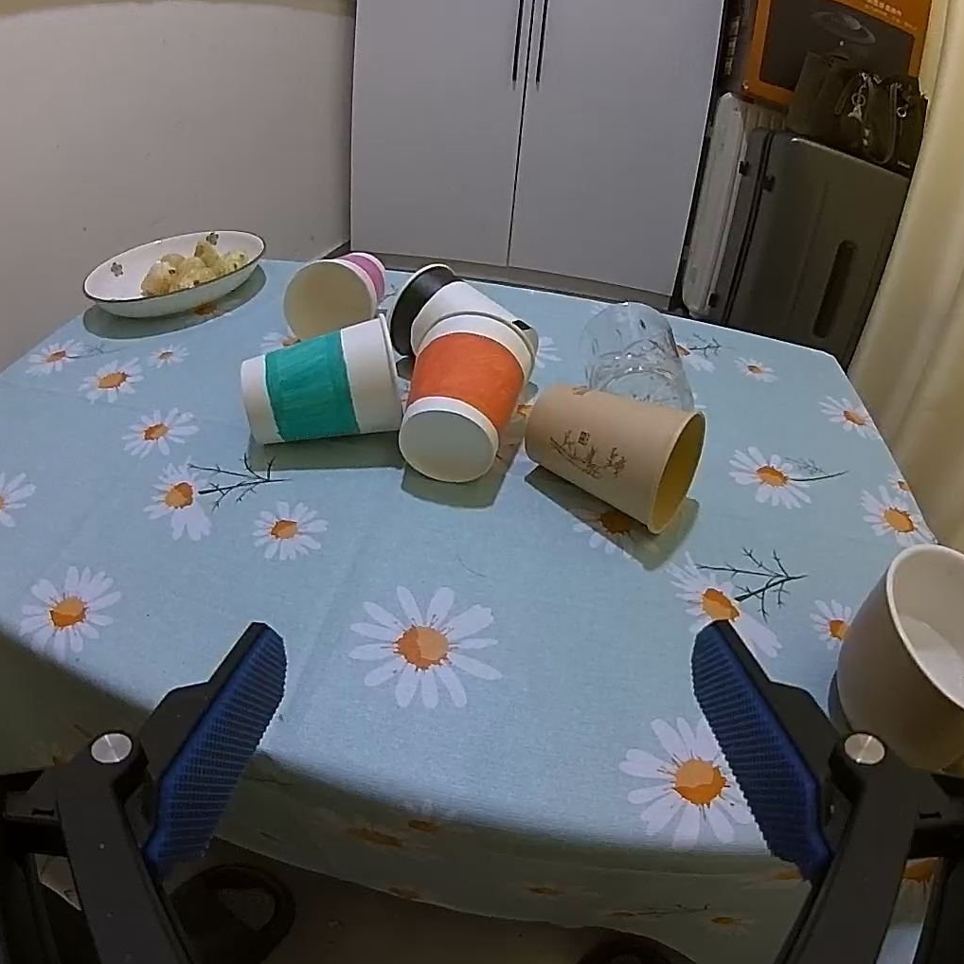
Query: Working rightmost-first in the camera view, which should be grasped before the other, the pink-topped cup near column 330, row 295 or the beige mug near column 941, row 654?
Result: the beige mug
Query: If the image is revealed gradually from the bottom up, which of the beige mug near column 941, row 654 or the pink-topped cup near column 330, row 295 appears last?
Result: the pink-topped cup
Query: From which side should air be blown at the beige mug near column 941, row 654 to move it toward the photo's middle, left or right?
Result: right
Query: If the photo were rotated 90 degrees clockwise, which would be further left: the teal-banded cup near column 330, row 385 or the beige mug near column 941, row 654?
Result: the beige mug
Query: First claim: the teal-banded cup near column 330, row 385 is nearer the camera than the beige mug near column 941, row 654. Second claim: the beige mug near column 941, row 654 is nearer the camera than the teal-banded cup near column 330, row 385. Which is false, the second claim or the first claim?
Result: the first claim
